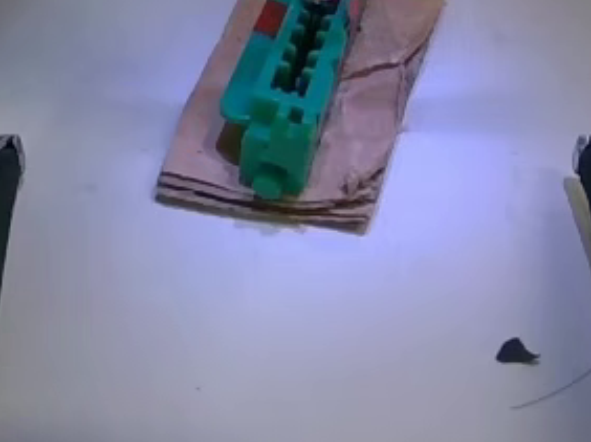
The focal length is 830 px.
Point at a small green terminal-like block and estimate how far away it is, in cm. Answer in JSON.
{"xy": [281, 89], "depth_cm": 9.6}
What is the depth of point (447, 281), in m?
0.095
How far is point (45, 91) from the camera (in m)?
0.113
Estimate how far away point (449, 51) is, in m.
0.119
